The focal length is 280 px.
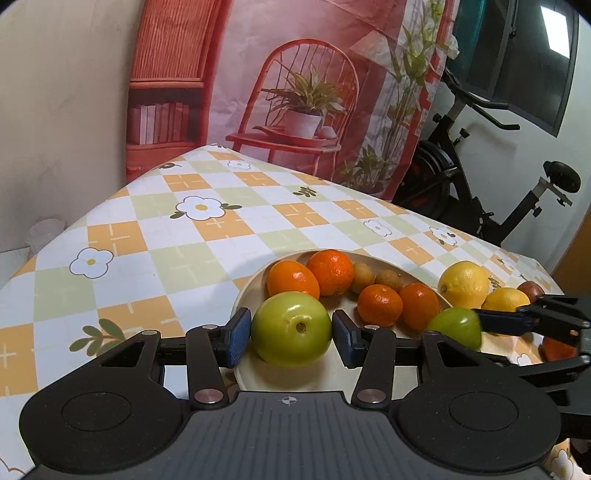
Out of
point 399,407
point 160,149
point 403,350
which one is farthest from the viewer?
point 160,149

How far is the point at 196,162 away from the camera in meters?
0.407

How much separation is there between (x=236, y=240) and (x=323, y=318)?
146 millimetres

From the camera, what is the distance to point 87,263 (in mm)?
184

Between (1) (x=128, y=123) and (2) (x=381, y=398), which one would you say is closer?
(2) (x=381, y=398)

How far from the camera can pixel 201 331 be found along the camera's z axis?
99mm

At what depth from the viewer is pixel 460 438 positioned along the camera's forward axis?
3.9 centimetres

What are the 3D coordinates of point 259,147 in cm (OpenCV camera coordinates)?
(-9.1, -30.9, 79.1)

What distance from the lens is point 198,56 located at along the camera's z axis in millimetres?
515

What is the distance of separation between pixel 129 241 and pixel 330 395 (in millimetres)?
226

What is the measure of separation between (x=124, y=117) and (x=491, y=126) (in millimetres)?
1730

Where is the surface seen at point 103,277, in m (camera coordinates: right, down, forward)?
(-0.145, 0.021, 0.179)

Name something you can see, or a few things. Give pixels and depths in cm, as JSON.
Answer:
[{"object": "exercise bike", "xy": [459, 180], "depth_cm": 113.4}, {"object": "beige plate", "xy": [251, 284], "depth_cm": 18.3}, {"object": "green apple", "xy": [292, 329], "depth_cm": 13.4}, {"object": "printed backdrop", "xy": [296, 81], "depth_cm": 70.2}]

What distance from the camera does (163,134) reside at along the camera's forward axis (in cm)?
59.2

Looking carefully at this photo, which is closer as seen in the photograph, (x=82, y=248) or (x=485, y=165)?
(x=82, y=248)

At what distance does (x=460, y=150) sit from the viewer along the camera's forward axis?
1.319 m

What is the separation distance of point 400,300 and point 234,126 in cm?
66.9

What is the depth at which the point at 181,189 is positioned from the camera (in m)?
0.324
